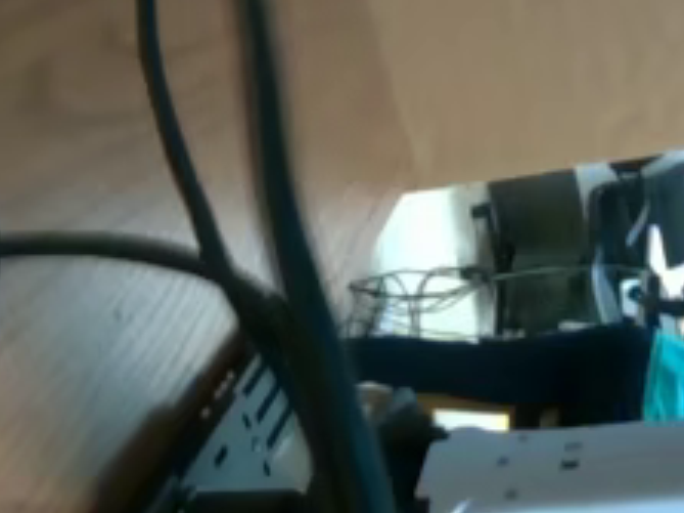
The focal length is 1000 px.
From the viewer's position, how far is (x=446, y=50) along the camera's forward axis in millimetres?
917

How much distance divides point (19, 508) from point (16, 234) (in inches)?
4.84

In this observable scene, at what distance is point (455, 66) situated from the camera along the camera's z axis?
92.2 centimetres

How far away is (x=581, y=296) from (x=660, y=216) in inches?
15.90

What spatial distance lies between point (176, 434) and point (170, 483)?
0.054 metres

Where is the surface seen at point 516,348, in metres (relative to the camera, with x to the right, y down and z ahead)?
(0.369, 0.195, 2.072)

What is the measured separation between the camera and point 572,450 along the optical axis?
0.406 metres

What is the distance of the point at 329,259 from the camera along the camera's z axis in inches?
30.72

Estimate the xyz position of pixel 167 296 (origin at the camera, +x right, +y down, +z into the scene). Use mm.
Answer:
(-97, 23, 567)

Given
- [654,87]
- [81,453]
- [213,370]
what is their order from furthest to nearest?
[654,87], [213,370], [81,453]

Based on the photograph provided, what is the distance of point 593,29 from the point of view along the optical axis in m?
0.864

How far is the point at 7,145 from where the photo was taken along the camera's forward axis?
46.7 cm

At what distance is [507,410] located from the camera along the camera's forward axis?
6.711ft

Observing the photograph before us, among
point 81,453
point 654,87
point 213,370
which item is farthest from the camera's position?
point 654,87

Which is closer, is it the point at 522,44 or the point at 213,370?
the point at 213,370

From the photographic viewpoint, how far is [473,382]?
2.065 m

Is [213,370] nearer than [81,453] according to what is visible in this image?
No

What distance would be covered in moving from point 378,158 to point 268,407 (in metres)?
0.355

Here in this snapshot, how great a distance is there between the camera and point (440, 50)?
91.9 centimetres

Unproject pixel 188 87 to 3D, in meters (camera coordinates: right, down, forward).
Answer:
(-0.091, -0.100, 0.619)

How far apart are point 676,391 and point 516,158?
1109 mm

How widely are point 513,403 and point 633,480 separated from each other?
5.537 ft

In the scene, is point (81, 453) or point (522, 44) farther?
point (522, 44)
